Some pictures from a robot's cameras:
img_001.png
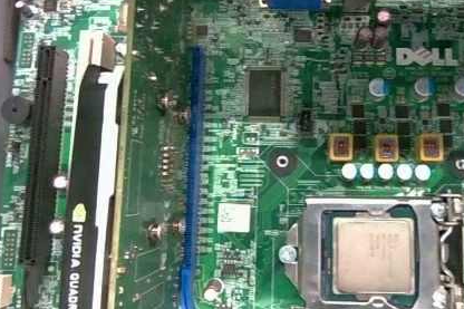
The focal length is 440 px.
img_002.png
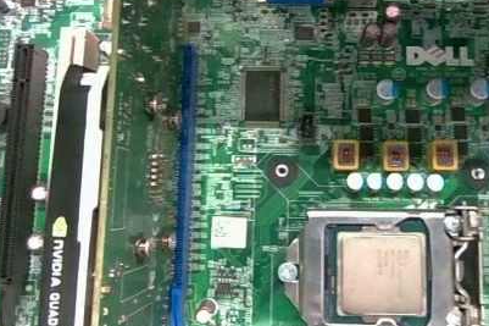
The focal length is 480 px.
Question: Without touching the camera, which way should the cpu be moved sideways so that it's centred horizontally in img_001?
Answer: left

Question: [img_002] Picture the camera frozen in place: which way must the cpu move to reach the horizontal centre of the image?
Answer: left

